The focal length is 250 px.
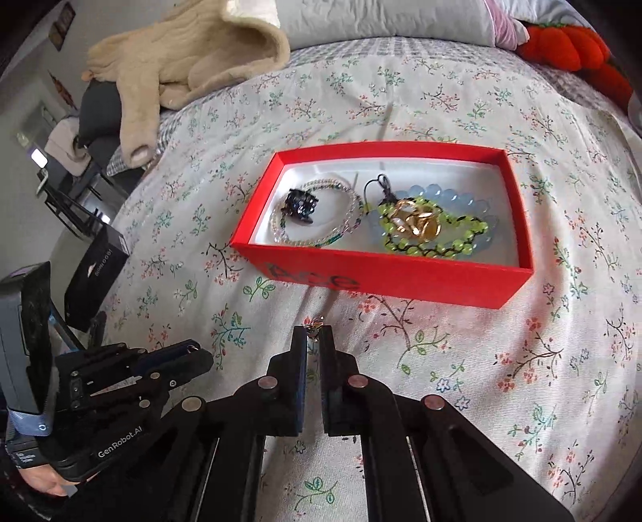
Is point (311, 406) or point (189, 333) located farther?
point (189, 333)

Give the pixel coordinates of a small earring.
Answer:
(314, 326)

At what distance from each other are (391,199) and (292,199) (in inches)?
2.55

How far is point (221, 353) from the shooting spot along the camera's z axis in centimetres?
18.7

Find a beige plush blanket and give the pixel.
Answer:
[192,60]

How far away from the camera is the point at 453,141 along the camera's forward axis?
0.653 ft

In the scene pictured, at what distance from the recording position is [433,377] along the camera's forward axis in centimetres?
12.7

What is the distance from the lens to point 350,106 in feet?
1.019

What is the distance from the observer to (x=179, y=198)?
1.024ft

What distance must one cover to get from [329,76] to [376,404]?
0.443 m

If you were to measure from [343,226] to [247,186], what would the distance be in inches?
6.69

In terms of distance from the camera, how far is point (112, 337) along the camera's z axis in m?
0.241

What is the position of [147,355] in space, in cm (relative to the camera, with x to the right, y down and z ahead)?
(-12.2, 6.2, 14.4)

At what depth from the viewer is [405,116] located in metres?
0.255

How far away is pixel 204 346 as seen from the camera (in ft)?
0.642

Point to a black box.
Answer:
(96,276)

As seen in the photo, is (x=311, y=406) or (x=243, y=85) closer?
(x=311, y=406)

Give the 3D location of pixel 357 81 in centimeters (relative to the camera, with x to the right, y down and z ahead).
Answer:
(6.8, -29.8, 29.9)

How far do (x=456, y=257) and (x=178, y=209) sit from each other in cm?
33.5

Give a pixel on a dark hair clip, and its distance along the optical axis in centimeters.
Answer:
(299, 205), 16.5 centimeters

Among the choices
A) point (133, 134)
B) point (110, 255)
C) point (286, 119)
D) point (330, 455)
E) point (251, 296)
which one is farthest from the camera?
point (133, 134)
